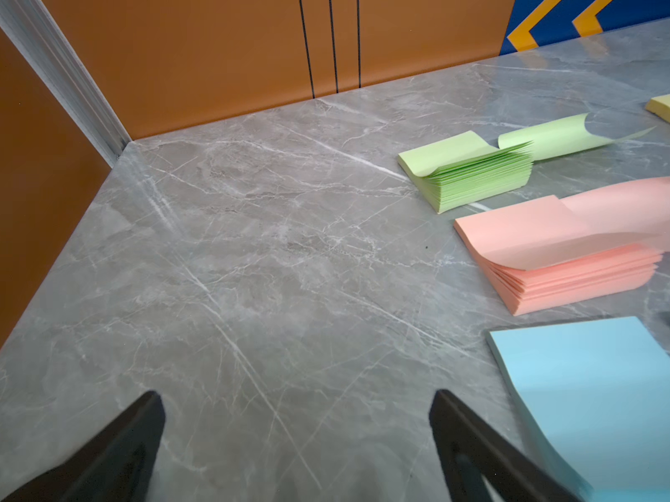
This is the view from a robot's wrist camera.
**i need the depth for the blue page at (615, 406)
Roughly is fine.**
0.13 meters

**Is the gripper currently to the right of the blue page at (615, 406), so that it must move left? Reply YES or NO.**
NO

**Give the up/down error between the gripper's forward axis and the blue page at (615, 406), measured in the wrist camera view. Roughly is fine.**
0.03 meters down

